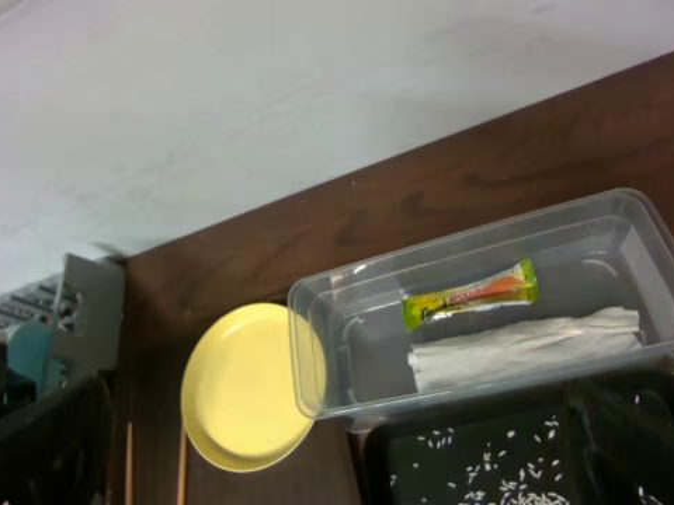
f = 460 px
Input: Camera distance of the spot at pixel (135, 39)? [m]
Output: 0.416 meters or so.
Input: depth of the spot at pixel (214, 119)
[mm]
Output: 505 millimeters from the camera.
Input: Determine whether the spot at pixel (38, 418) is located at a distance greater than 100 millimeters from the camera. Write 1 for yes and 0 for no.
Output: 0
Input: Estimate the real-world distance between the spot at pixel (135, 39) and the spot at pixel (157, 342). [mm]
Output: Around 382 millimeters, point to point.
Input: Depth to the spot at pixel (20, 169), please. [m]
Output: Roughly 0.527 meters.
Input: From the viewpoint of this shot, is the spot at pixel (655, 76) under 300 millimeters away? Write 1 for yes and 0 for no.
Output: 0
